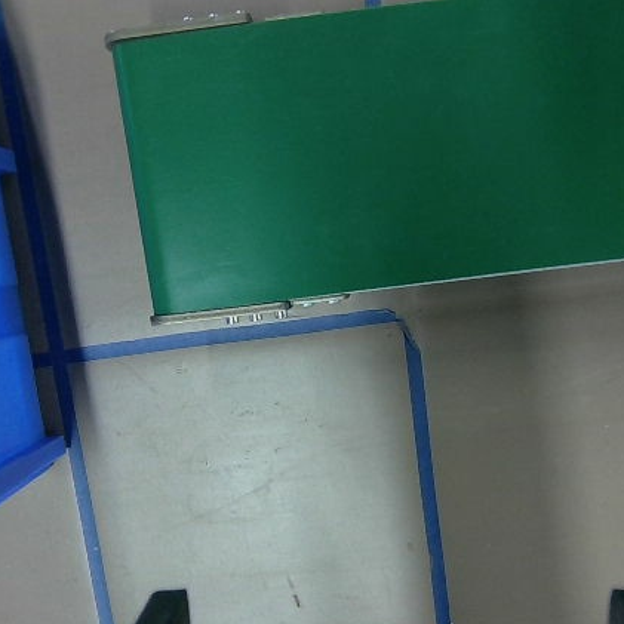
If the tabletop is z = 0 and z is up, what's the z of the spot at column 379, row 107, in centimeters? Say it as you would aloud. Seven centimetres
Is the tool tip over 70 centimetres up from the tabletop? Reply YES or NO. NO
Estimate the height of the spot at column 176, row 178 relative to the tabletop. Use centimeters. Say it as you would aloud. Seven centimetres
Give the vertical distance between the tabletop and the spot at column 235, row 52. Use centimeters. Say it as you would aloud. Seven centimetres
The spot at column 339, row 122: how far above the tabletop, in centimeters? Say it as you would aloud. Seven centimetres
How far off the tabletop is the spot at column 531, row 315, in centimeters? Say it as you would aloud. Zero centimetres
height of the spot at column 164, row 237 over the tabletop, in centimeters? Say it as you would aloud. Seven centimetres
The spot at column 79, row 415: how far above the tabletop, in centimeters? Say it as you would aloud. Zero centimetres
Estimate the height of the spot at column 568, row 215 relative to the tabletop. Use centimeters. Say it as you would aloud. Seven centimetres
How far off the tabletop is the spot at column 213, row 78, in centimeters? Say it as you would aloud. Seven centimetres
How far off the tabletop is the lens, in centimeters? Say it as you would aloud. Forty-six centimetres
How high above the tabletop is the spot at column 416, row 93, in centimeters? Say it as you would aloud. Seven centimetres
